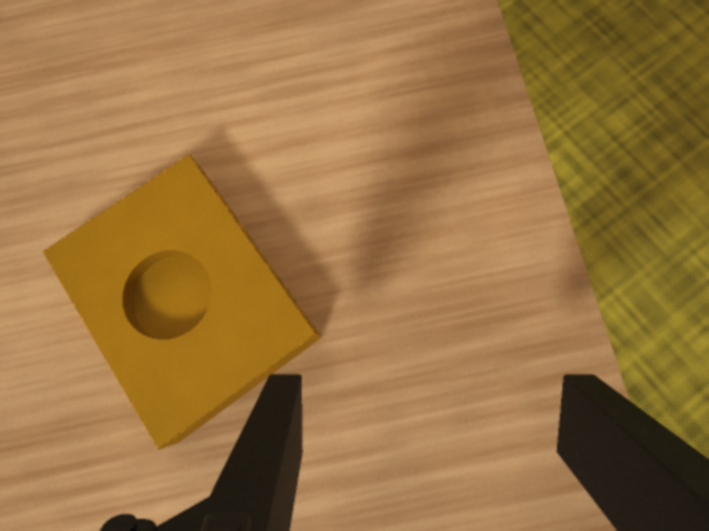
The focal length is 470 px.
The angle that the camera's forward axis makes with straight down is 13°.
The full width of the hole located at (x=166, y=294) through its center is 33 mm.
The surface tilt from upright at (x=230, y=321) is 90°.
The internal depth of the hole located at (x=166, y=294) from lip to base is 8 mm.
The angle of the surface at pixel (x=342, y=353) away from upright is 90°.
